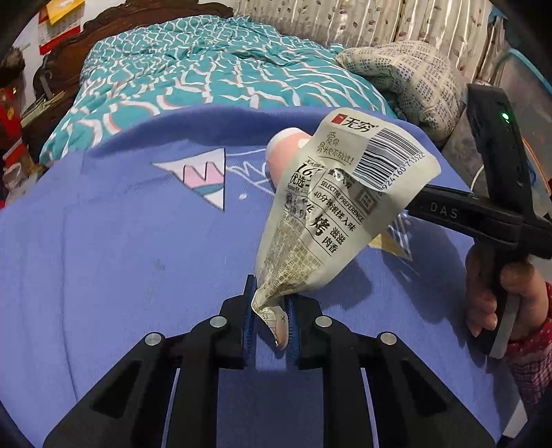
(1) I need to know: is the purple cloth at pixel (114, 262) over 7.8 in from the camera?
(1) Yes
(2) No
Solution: (2) No
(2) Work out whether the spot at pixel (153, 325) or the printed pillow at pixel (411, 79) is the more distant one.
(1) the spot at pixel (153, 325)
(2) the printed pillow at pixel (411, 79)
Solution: (2) the printed pillow at pixel (411, 79)
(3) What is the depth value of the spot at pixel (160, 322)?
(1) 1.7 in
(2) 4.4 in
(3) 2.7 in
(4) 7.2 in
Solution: (2) 4.4 in
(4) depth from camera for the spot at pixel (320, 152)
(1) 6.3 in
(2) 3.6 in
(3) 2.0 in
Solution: (2) 3.6 in
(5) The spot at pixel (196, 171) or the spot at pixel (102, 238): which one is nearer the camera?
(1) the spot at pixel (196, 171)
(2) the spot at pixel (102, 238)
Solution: (2) the spot at pixel (102, 238)
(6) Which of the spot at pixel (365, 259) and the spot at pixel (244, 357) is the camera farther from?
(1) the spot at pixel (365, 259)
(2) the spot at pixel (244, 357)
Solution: (1) the spot at pixel (365, 259)
